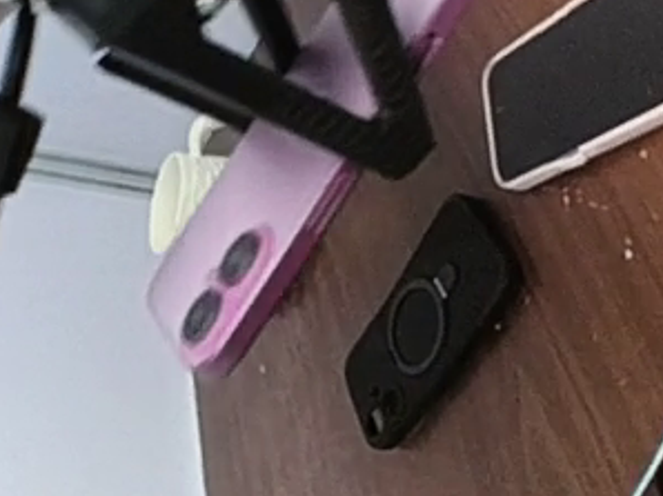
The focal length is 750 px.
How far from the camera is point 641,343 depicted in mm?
299

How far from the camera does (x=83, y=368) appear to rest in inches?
30.31

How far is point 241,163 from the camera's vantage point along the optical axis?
0.211 metres

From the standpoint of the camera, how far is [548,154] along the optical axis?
0.349 meters

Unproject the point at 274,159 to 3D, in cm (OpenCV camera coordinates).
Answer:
(-1.5, -2.4, 20.0)

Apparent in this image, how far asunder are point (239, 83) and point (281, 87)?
0.010 m

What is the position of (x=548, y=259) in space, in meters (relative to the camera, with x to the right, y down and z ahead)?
(0.106, 0.006, 0.357)

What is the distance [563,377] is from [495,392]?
0.049m

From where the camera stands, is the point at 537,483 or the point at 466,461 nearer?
the point at 537,483

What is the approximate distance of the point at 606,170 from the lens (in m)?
0.331

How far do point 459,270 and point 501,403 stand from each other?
7.5 centimetres

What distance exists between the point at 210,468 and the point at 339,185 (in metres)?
0.579

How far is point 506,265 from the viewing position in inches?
14.44

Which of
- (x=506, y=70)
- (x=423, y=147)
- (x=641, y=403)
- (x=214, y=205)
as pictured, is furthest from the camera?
(x=506, y=70)

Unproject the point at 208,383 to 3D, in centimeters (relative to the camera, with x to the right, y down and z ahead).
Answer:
(-12.4, 13.7, 74.0)

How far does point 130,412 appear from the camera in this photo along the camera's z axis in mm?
761

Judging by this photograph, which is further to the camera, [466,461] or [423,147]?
[466,461]

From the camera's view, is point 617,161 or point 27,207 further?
point 27,207

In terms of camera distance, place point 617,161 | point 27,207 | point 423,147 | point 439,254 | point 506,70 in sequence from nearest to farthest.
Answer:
1. point 423,147
2. point 617,161
3. point 506,70
4. point 439,254
5. point 27,207

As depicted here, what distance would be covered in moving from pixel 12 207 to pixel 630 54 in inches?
29.86

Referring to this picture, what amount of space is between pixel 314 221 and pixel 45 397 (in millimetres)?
642

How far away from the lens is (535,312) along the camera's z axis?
1.175 ft

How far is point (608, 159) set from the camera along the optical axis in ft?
1.083
